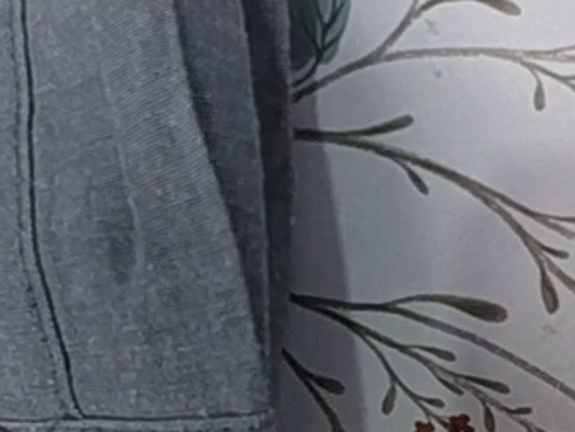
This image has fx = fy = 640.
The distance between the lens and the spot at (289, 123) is 10.5 cm.
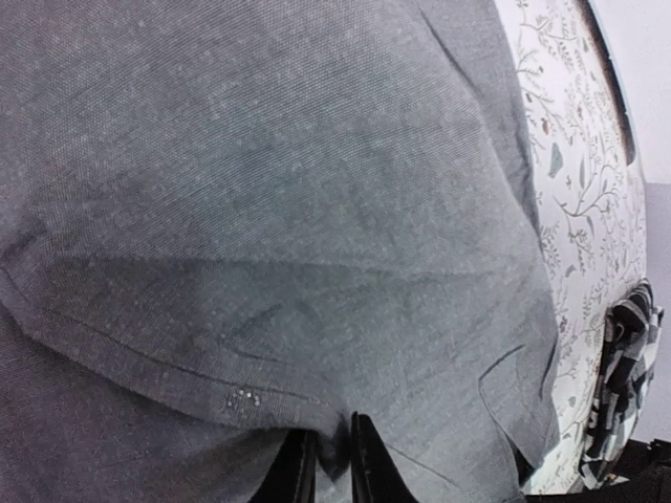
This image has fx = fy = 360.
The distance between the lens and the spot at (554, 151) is 20.4 cm.
